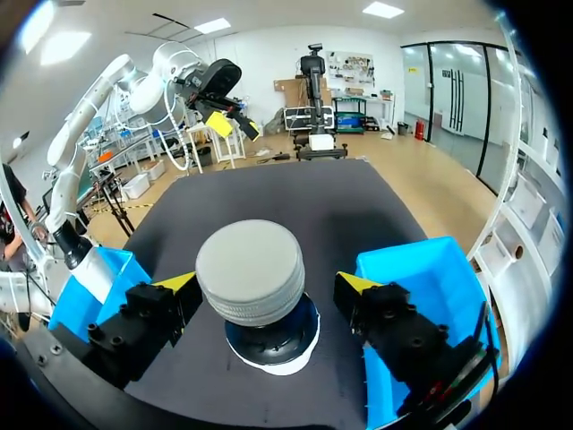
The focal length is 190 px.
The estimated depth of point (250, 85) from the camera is 3.31 meters.
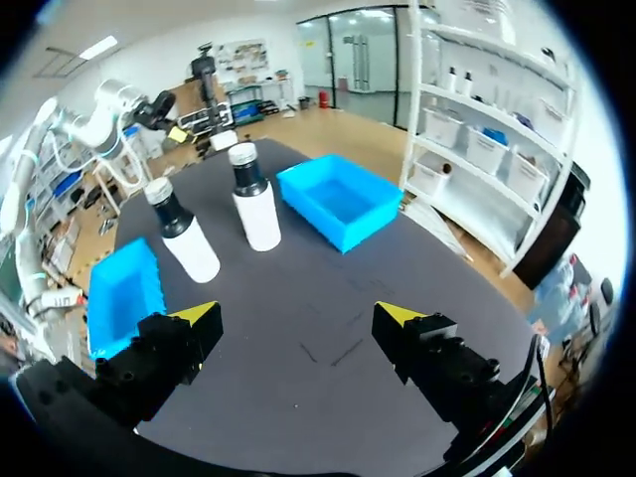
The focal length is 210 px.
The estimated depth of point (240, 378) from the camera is 0.23 meters.
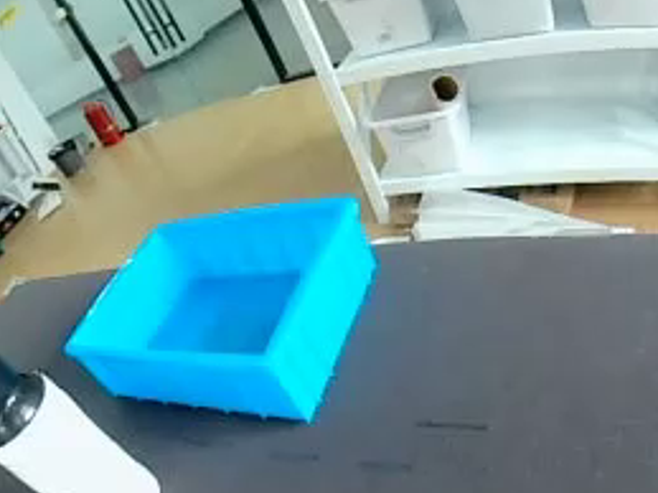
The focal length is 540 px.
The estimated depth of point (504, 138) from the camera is 1.66 meters.
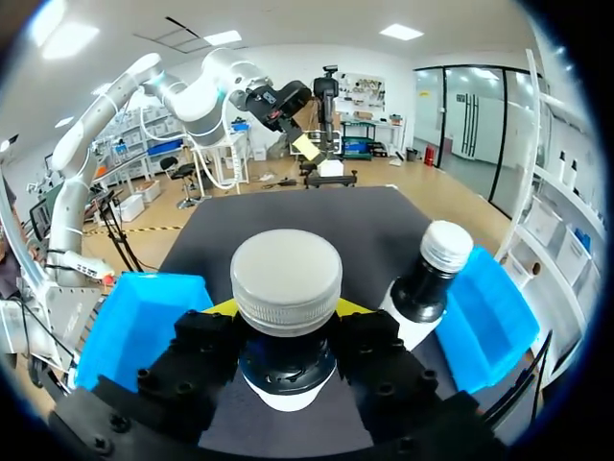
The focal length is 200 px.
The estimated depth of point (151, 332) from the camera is 0.23 meters.
